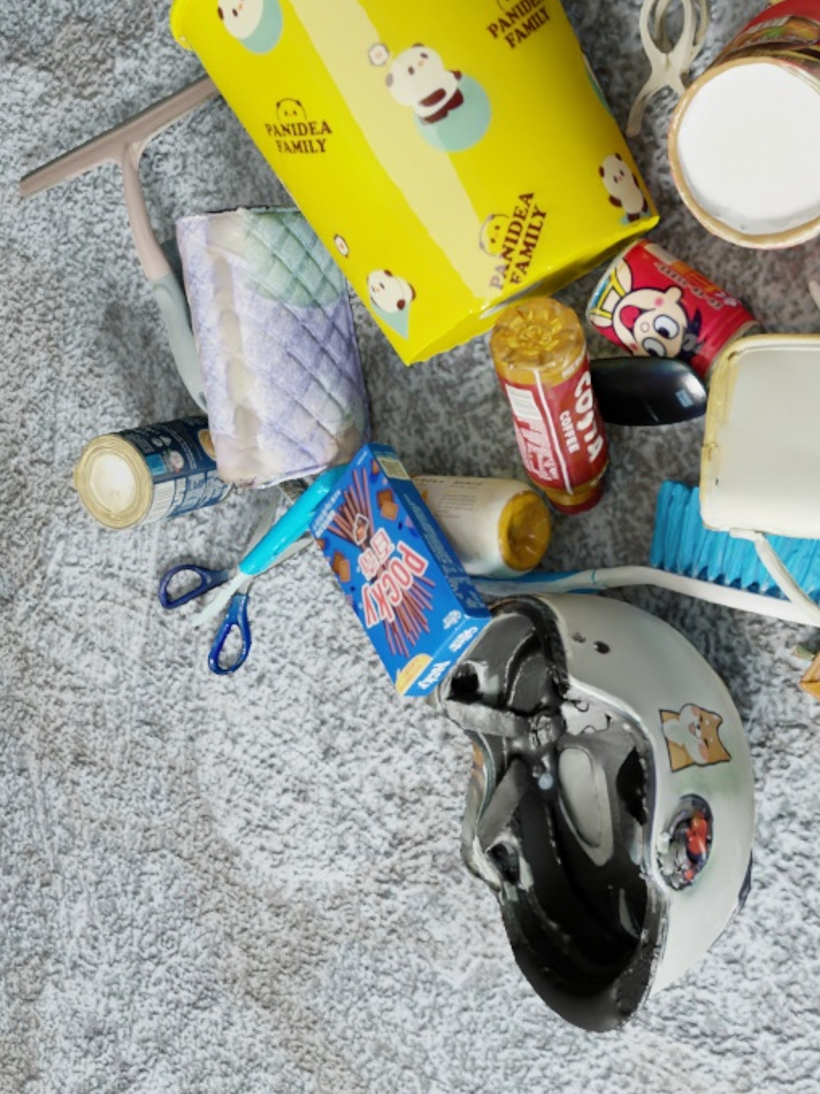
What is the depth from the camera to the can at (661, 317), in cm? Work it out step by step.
Edges: (622, 251), (748, 333)
Actual size parallel to the image plane ≈ 9.6 cm
Size in the image = √((748 − 622)² + (333 − 251)²) = 150 px
Focal length ≈ 1480 px
Distance = focal length × actual size ÷ size in the image = 1480 × 9.6 ÷ 150 = 94.7 cm
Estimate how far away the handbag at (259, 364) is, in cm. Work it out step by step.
Edges: (254, 208), (297, 479)
Actual size parallel to the image plane ≈ 19.6 cm
Size in the image = √((297 − 254)² + (479 − 208)²) = 274 px
Distance = focal length × actual size ÷ size in the image = 1480 × 19.6 ÷ 274 = 105.9 cm
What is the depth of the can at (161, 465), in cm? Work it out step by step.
Edges: (75, 488), (215, 454)
Actual size parallel to the image plane ≈ 11.1 cm
Size in the image = √((215 − 75)² + (488 − 454)²) = 144 px
Distance = focal length × actual size ÷ size in the image = 1480 × 11.1 ÷ 144 = 114.1 cm
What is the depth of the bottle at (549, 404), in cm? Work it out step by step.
Edges: (526, 299), (580, 513)
Actual size parallel to the image plane ≈ 14.2 cm
Size in the image = √((580 − 526)² + (513 − 299)²) = 221 px
Distance = focal length × actual size ÷ size in the image = 1480 × 14.2 ÷ 221 = 95.1 cm
